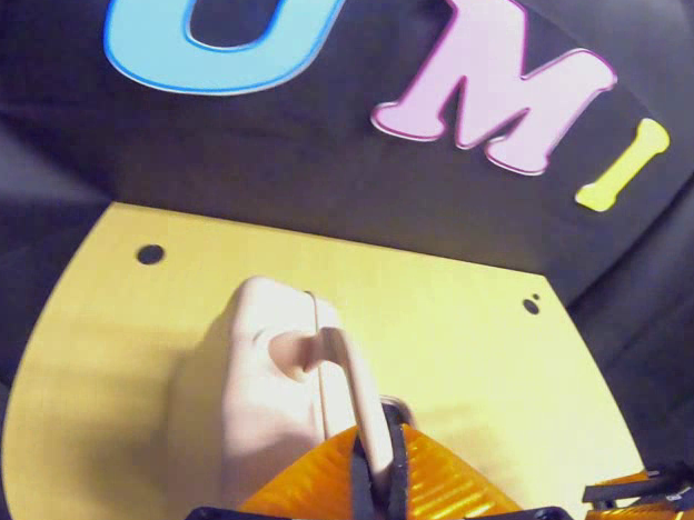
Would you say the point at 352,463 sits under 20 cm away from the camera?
Yes

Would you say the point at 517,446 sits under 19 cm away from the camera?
No

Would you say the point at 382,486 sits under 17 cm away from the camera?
Yes

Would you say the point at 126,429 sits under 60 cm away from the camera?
Yes

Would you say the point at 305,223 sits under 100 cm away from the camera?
Yes

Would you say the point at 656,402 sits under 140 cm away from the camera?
Yes

